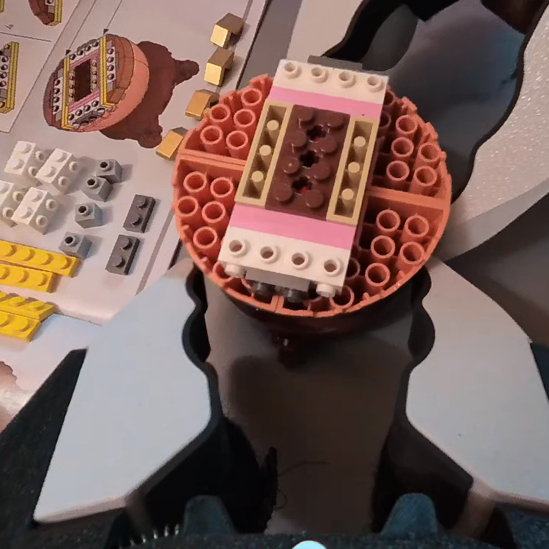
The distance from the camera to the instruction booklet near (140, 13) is 22.0 centimeters.
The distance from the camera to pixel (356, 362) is 15.2 centimeters.
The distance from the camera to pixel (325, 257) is 10.0 centimeters.
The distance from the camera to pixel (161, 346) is 9.2 centimeters.
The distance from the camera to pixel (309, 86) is 11.9 centimeters.
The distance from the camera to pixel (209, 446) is 7.1 centimeters.
